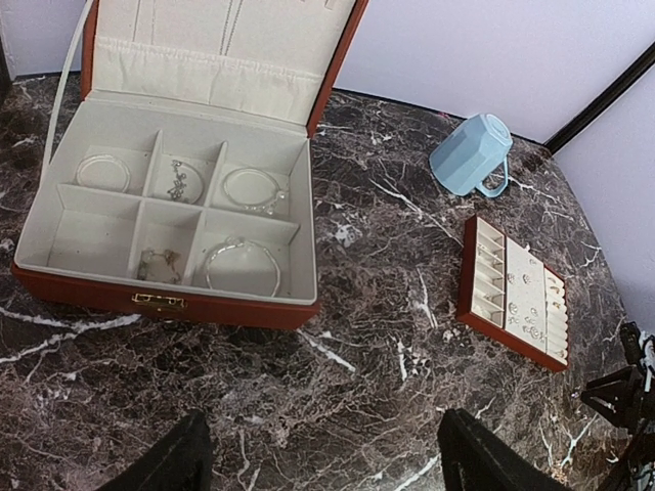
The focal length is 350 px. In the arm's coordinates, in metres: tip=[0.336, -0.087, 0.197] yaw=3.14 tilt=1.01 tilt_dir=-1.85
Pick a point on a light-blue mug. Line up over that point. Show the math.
Light-blue mug: at (478, 145)
Spot straight below the gripper: (231, 432)
Offset right in the picture ≈ 0.261 m
Offset up in the picture ≈ 0.320 m
Picture right, in the arm's axes = (cos(yaw), sin(yaw)) = (cos(3.14), sin(3.14)) = (-1.000, 0.002)
Picture up, in the arm's axes = (-sin(yaw), cos(yaw)) = (-0.002, -1.000)
Move = offset right * picture right + offset up * picture up = 0.261 * (-1.000, 0.002) + 0.320 * (-0.002, -1.000) = (-0.262, -0.319) m
New position = tip + move = (0.336, -0.087) + (-0.262, -0.319) = (0.074, -0.406) m
Length of the move = sqrt((-0.262)^2 + (-0.319)^2) = 0.413 m
Lined up already (within 0.02 m)? 0.413 >= 0.02, so no
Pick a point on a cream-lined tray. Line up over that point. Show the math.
Cream-lined tray: at (513, 299)
Spot straight below the gripper: (231, 432)
Offset right in the picture ≈ 0.329 m
Offset up in the picture ≈ 0.143 m
Picture right, in the arm's axes = (cos(yaw), sin(yaw)) = (cos(3.14), sin(3.14)) = (-1.000, 0.002)
Picture up, in the arm's axes = (-sin(yaw), cos(yaw)) = (-0.002, -1.000)
Move = offset right * picture right + offset up * picture up = 0.329 * (-1.000, 0.002) + 0.143 * (-0.002, -1.000) = (-0.329, -0.142) m
New position = tip + move = (0.336, -0.087) + (-0.329, -0.142) = (0.007, -0.229) m
Length of the move = sqrt((-0.329)^2 + (-0.142)^2) = 0.358 m
Lined up already (within 0.02 m)? 0.358 >= 0.02, so no
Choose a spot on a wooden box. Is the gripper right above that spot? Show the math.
Wooden box: at (171, 210)
Spot straight below the gripper: (231, 432)
Offset right in the picture ≈ -0.072 m
Offset up in the picture ≈ 0.168 m
Picture right, in the arm's axes = (cos(yaw), sin(yaw)) = (cos(3.14), sin(3.14)) = (-1.000, 0.002)
Picture up, in the arm's axes = (-sin(yaw), cos(yaw)) = (-0.002, -1.000)
Move = offset right * picture right + offset up * picture up = -0.072 * (-1.000, 0.002) + 0.168 * (-0.002, -1.000) = (0.072, -0.168) m
New position = tip + move = (0.336, -0.087) + (0.072, -0.168) = (0.408, -0.255) m
Length of the move = sqrt(0.072^2 + (-0.168)^2) = 0.183 m
Lined up (within 0.02 m)? 0.183 >= 0.02, so no
